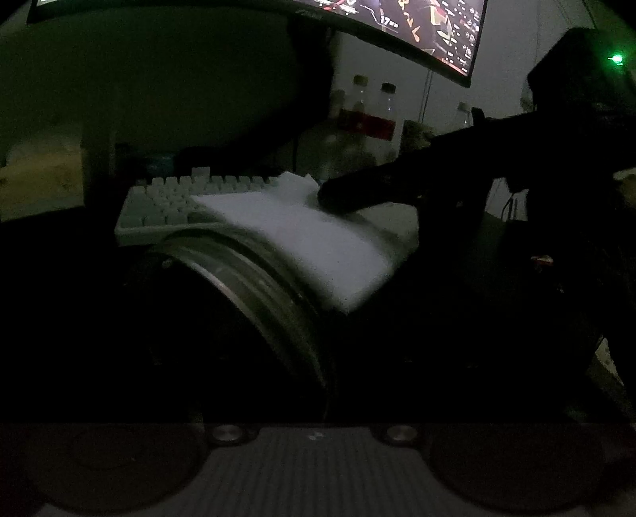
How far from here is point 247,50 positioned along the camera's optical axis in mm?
455

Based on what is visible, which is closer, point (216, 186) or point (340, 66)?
point (216, 186)

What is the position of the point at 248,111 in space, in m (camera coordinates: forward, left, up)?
(0.522, 0.130, 0.307)

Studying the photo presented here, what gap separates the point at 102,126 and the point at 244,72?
0.289 meters

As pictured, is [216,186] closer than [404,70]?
Yes

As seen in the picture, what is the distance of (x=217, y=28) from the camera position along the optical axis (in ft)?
1.324

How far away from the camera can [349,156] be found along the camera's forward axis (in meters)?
0.659

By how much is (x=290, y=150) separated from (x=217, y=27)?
0.311 m

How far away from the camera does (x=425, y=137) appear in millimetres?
528

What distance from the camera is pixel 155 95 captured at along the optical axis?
42.3 cm

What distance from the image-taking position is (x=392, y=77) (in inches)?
24.26

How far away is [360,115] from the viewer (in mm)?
565

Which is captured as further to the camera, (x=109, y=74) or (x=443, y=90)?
(x=443, y=90)

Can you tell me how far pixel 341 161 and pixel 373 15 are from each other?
38.1 cm

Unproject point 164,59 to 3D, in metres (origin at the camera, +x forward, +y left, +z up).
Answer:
(0.393, 0.273, 0.380)

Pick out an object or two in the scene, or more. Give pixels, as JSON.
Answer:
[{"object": "pale keyboard", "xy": [167, 203]}, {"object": "curved monitor", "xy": [417, 28]}, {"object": "white tissue", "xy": [310, 238]}]

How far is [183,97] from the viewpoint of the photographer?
0.451 metres

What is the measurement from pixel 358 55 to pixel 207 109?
1.201 ft
